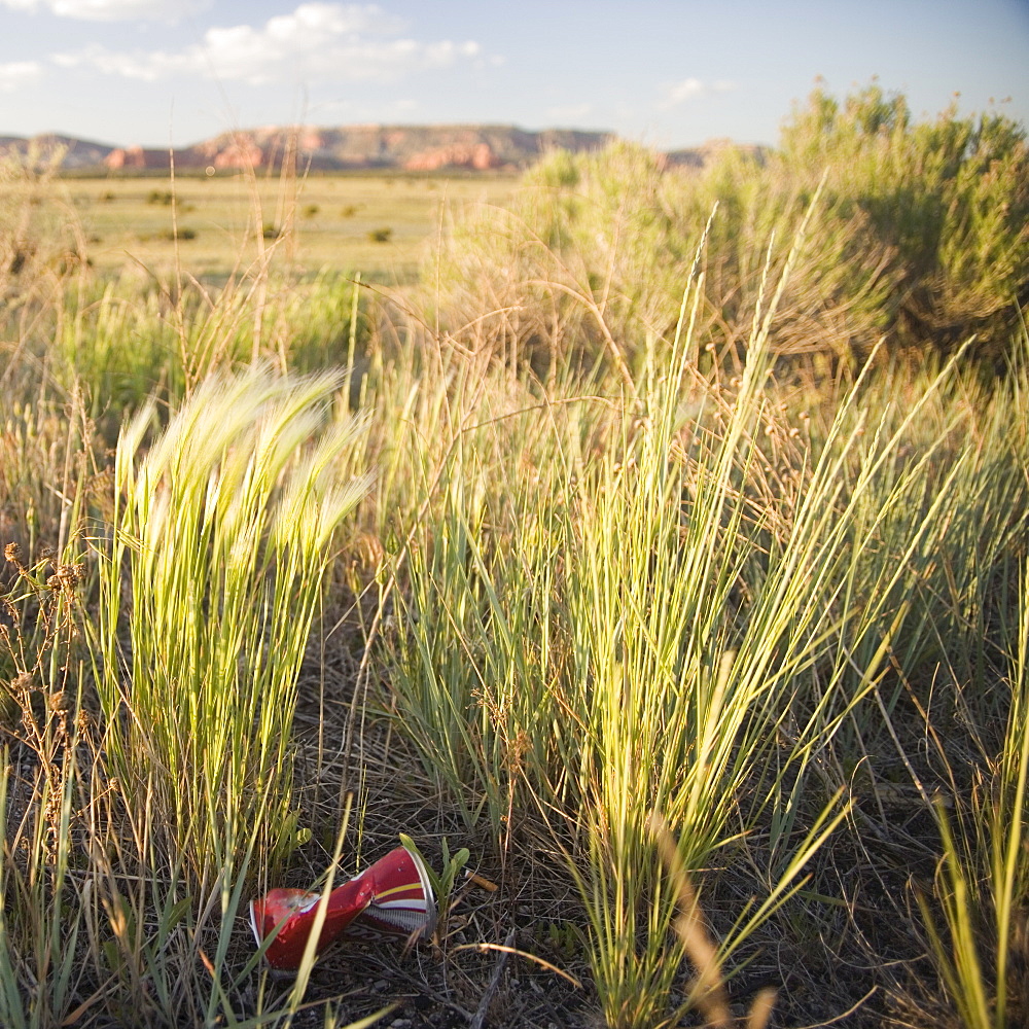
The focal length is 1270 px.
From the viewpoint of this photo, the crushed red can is 34.1 in away.
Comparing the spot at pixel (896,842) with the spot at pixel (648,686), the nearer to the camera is the spot at pixel (648,686).
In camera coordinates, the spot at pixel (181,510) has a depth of 33.6 in.
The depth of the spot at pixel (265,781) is 37.3 in.
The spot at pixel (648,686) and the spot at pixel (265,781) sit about 11.6 in from each other.
